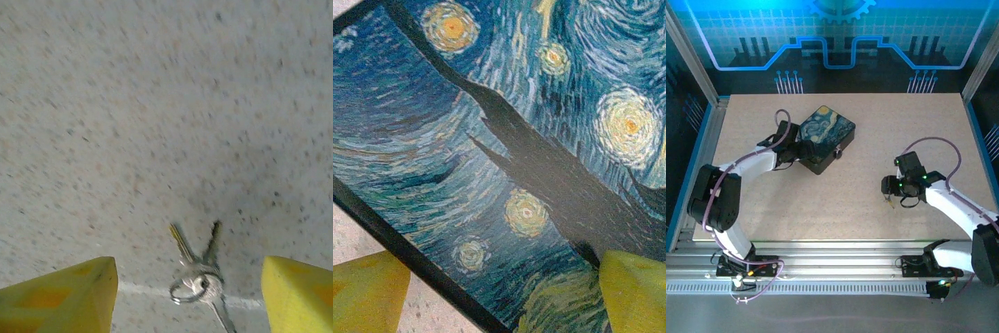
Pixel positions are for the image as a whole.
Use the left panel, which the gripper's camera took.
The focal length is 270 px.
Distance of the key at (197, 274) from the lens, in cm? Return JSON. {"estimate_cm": 15.2}
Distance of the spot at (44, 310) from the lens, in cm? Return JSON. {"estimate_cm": 6.3}
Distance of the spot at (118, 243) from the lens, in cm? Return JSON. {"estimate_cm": 16.6}
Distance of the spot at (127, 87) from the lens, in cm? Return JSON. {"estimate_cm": 16.2}
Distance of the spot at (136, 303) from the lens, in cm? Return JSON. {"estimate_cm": 16.4}
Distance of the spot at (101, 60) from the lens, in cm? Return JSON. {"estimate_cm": 16.7}
